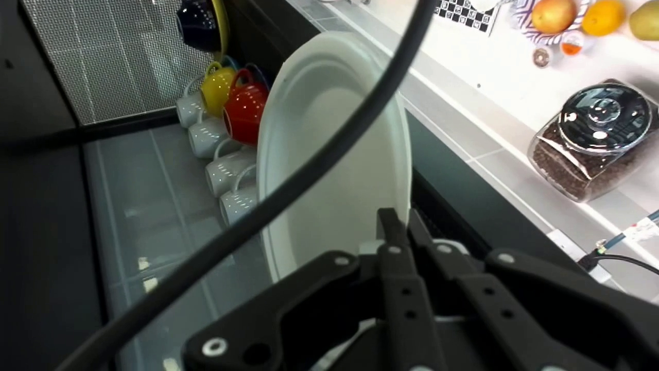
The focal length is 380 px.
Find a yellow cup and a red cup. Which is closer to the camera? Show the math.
Yellow cup: pixel (216, 90), depth ≈ 61.0 cm
Red cup: pixel (245, 113), depth ≈ 50.0 cm
Depths: 50.0 < 61.0
Answer: red cup
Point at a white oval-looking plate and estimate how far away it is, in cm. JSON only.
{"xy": [355, 191], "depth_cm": 21.2}
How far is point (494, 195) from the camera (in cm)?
27.9
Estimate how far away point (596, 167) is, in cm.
64.8
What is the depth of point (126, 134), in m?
0.784
